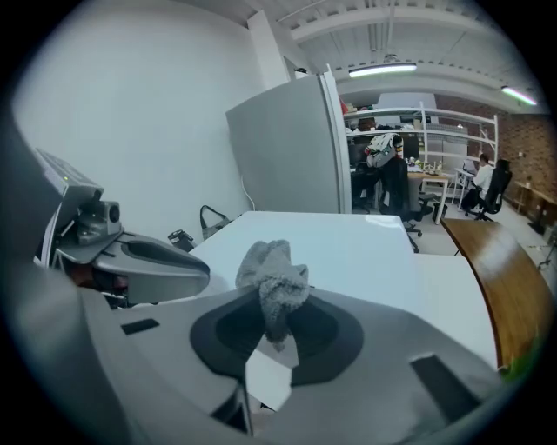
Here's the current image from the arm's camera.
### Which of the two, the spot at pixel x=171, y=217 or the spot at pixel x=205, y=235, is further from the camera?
The spot at pixel x=205, y=235.

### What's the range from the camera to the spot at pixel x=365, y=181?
About 65.8 inches.

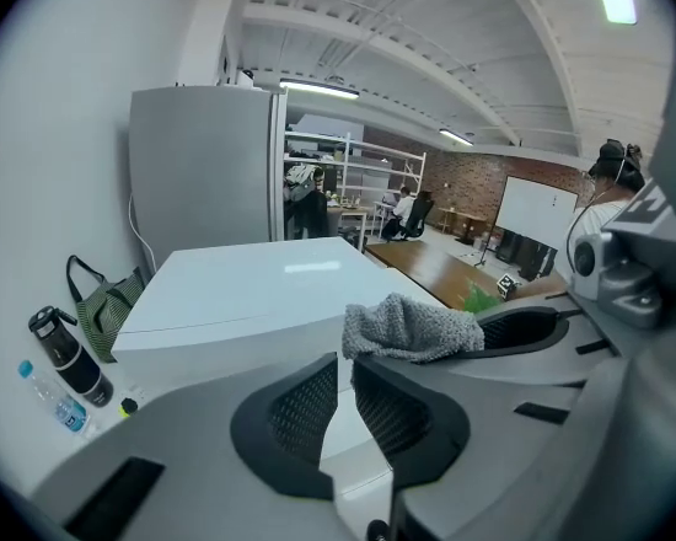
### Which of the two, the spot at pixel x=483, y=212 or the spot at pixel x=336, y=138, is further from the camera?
The spot at pixel x=483, y=212.

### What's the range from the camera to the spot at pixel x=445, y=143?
About 142.9 inches.

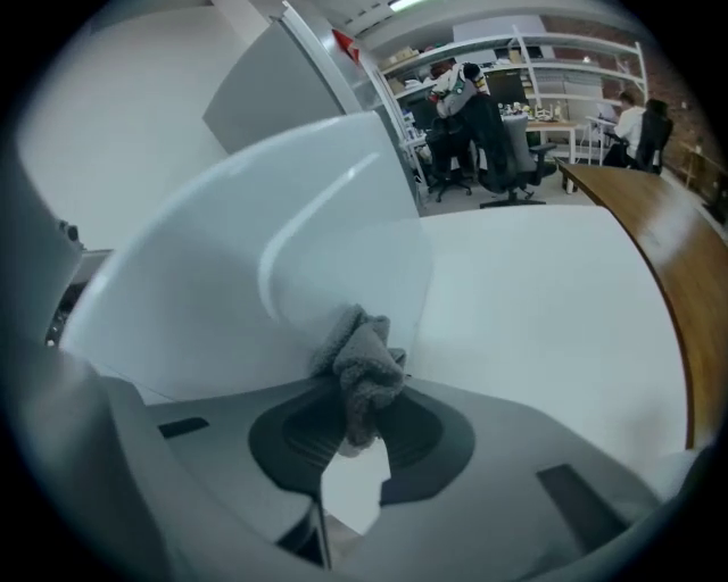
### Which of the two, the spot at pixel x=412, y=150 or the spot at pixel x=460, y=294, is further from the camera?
The spot at pixel x=412, y=150.

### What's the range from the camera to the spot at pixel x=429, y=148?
About 53.5 inches.

